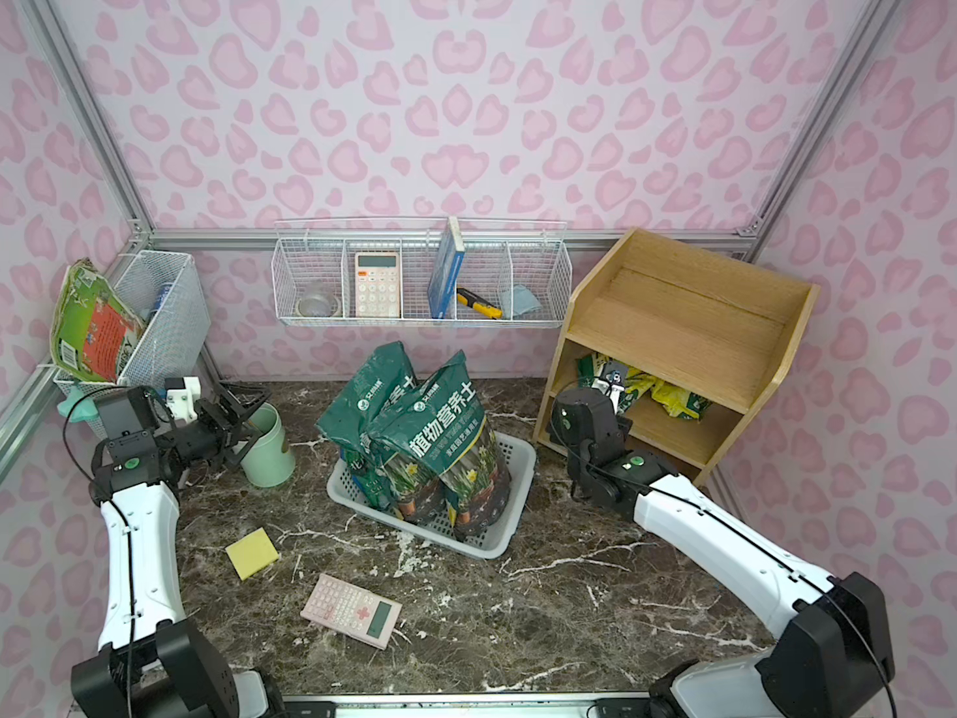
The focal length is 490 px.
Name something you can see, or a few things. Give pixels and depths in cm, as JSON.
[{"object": "white plastic basket", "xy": [519, 453], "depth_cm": 98.3}, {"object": "pink calculator in basket", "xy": [378, 292], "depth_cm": 96.5}, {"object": "yellow sticky note pad", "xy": [248, 555], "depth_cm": 93.6}, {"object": "white mesh side basket", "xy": [174, 302], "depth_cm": 89.0}, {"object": "yellow utility knife", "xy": [485, 306], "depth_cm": 98.2}, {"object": "blue book", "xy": [446, 263], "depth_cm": 89.0}]
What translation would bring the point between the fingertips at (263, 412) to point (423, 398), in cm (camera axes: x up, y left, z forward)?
2.5, -25.1, 7.4
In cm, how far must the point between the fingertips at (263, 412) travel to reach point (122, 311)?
30.9
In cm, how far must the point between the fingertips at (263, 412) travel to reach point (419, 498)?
31.2
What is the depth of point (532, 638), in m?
0.84
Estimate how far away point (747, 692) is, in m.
0.53
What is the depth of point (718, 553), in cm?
49.0
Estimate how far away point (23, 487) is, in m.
0.69
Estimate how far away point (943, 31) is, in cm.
64.4
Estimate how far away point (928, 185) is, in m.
0.67
